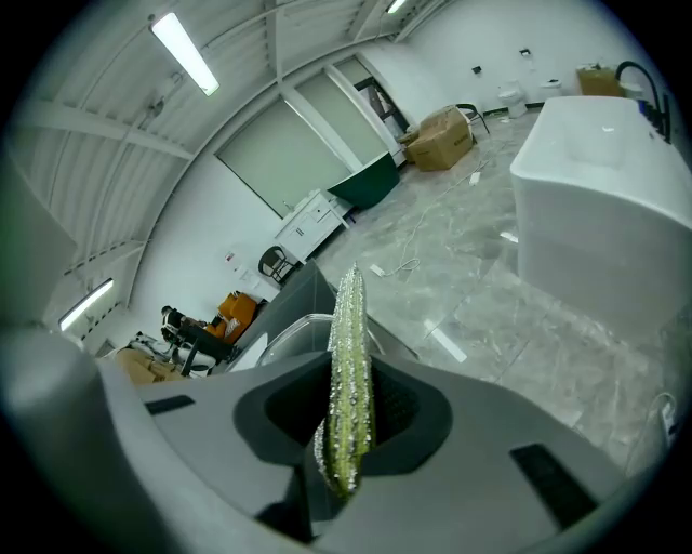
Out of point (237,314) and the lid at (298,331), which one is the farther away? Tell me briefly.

Point (237,314) is further.

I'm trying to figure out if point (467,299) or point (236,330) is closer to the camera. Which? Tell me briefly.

Point (467,299) is in front.

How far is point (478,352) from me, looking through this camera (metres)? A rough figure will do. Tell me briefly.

The camera is 0.6 m from point (478,352).

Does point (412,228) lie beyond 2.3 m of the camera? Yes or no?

no

